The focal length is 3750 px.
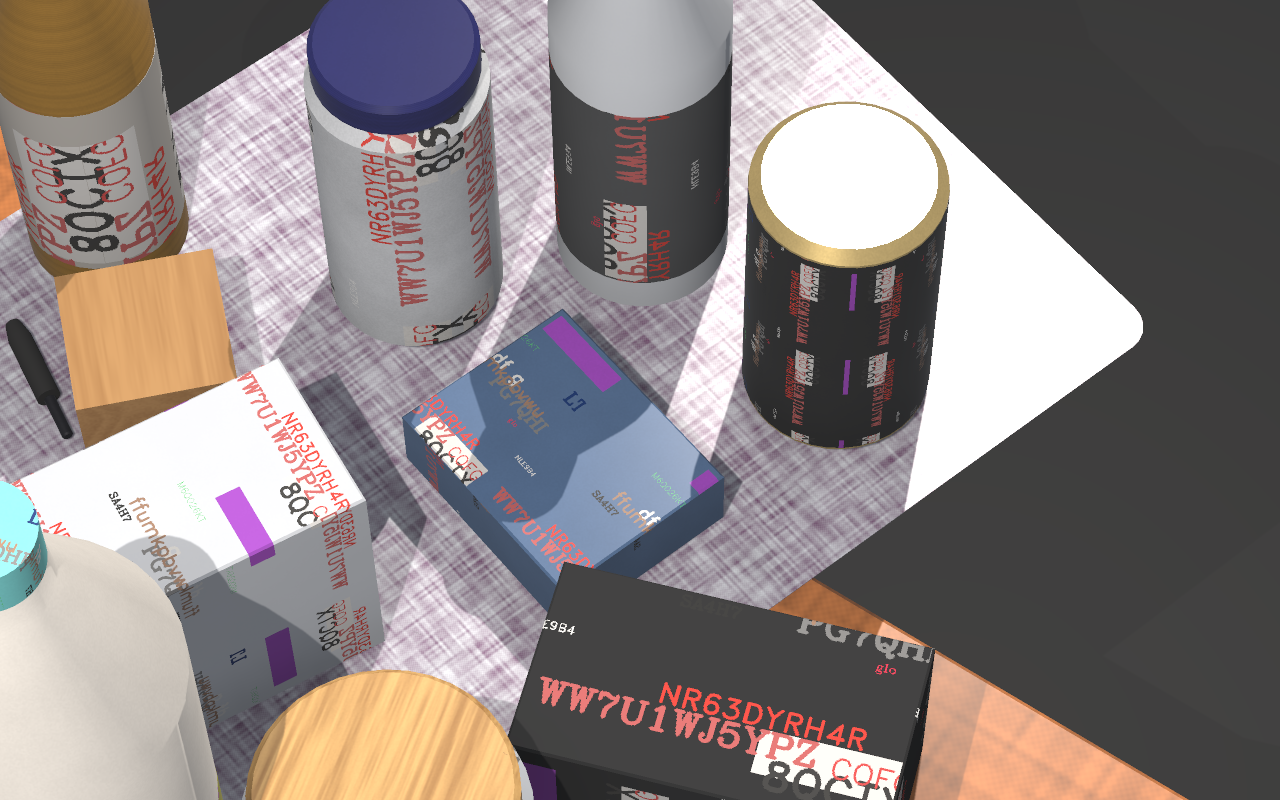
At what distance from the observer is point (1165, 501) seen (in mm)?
2082

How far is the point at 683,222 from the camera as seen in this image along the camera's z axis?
1.304 m

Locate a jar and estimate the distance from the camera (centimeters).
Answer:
[405,166], 123.4 centimeters

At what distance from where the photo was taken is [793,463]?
1307 millimetres

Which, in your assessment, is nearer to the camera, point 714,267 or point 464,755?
point 464,755

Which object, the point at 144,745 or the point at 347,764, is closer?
the point at 144,745

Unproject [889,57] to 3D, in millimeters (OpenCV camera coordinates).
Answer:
(149, -205, 2246)

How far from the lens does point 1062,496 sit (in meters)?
2.084

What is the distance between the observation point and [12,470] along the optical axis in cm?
130.8

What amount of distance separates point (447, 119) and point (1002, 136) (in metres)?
1.025

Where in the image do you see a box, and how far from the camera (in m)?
[562, 461], 1.275 m

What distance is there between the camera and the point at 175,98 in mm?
2233

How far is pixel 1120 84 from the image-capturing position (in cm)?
223.4

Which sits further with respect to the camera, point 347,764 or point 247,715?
point 247,715

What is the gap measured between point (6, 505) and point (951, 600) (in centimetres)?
116.1

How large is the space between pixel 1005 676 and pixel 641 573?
77.4cm

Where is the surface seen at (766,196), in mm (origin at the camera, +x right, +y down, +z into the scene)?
(41, -66, 1218)

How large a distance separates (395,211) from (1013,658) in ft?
2.790

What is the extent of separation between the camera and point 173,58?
2248mm
